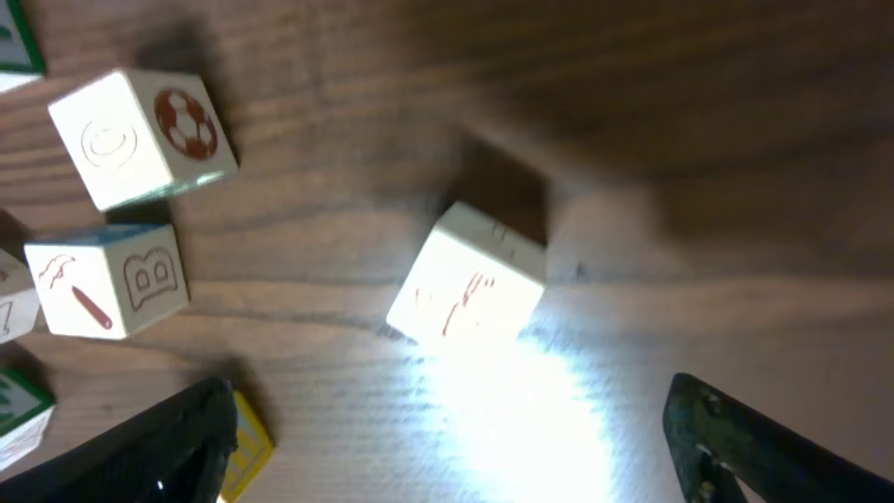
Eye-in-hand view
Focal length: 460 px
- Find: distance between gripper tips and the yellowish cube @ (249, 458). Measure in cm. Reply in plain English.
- The fingertips are 11.1 centimetres from the yellowish cube @ (249, 458).
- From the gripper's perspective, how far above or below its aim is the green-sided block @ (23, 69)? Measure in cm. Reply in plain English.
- Go 6.4 centimetres up.
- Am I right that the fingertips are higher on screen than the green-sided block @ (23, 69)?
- No.
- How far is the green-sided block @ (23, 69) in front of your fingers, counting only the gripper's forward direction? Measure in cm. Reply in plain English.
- 8.6 centimetres or so.
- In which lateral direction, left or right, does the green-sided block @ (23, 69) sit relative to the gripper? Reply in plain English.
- Easy: left.
